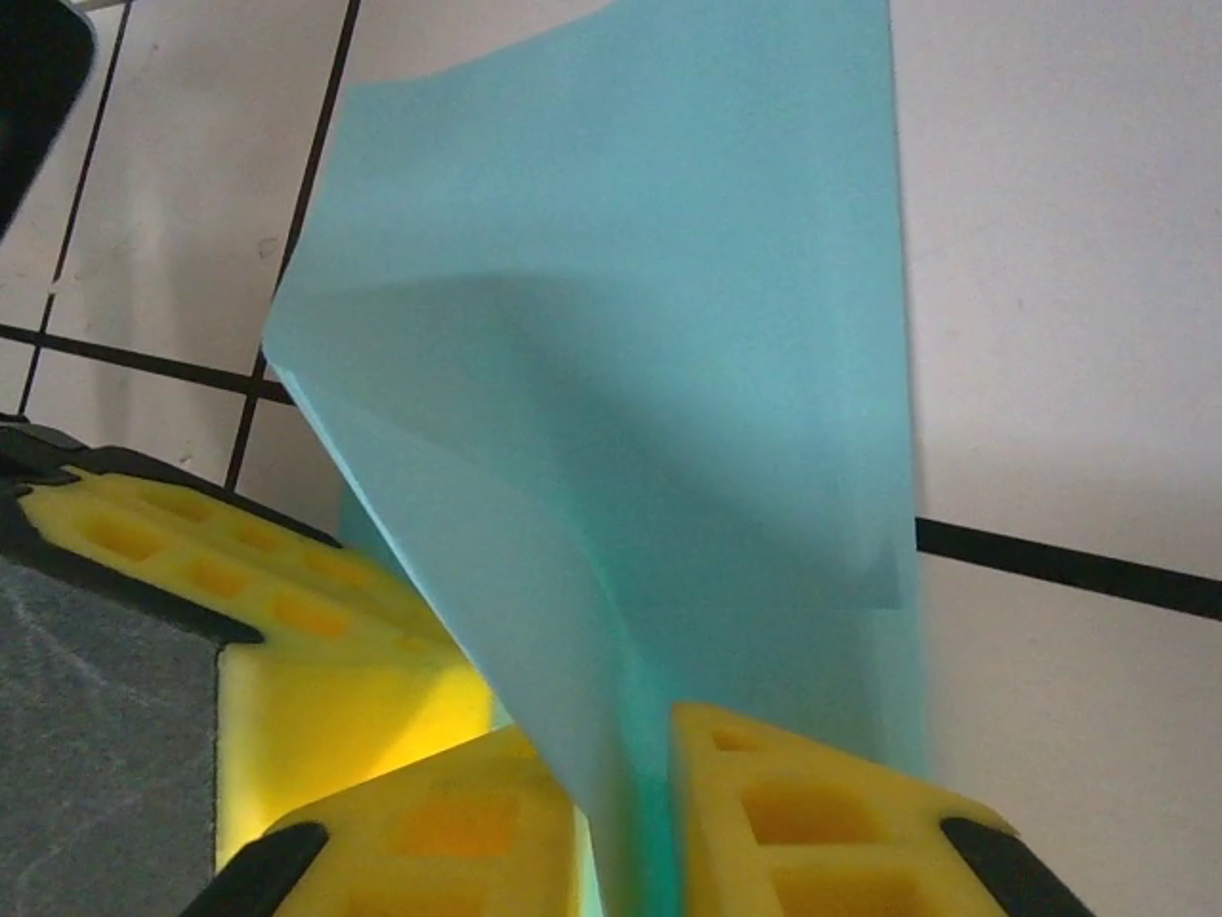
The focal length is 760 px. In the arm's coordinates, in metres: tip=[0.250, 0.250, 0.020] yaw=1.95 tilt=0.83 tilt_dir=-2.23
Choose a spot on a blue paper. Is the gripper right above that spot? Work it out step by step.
Blue paper: at (587, 342)
Spot straight below the gripper: (660, 736)
Offset right in the picture ~ -0.010 m
Offset up in the picture ~ 0.058 m
Picture right, in the arm's axes = (cos(yaw), sin(yaw)) = (cos(1.95), sin(1.95)) = (-0.370, 0.929)
Picture up, in the arm's axes = (-sin(yaw), cos(yaw)) = (-0.929, -0.370)
Move = offset right * picture right + offset up * picture up = -0.010 * (-0.370, 0.929) + 0.058 * (-0.929, -0.370) = (-0.050, -0.031) m
New position = tip + move = (0.250, 0.250) + (-0.050, -0.031) = (0.200, 0.219) m
Length of the move = sqrt((-0.050)**2 + (-0.031)**2) = 0.059 m
Lined up (within 0.02 m)? 0.059 >= 0.02, so no
